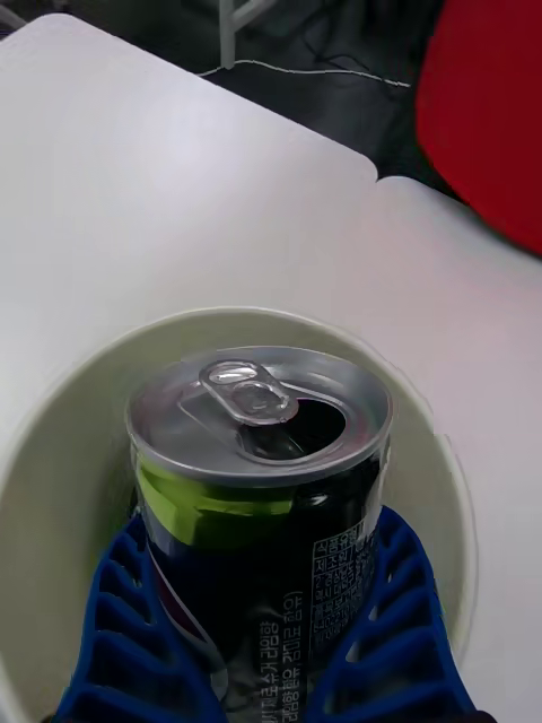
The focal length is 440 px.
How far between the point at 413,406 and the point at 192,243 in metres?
0.381

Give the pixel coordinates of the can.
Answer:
[265, 452]

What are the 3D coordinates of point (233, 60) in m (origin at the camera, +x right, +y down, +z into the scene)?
(-0.160, -1.341, 1.944)

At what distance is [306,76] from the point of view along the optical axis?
1958mm

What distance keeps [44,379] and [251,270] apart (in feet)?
0.810

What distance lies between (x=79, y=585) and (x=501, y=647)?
344 mm

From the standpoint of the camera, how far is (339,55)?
2040 mm

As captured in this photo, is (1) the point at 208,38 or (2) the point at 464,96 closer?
(2) the point at 464,96

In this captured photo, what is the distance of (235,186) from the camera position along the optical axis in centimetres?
56.0

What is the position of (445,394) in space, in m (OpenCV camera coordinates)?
(0.181, 0.032, 0.455)

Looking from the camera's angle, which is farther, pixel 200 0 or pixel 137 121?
pixel 200 0

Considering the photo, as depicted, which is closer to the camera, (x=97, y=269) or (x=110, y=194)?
(x=97, y=269)

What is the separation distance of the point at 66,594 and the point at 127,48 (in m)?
0.756

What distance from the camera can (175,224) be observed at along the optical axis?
1.741 ft

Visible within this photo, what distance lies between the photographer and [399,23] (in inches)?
84.99

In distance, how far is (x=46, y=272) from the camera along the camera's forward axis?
19.36 inches

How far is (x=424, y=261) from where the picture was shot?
1.718ft

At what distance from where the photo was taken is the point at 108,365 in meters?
0.220
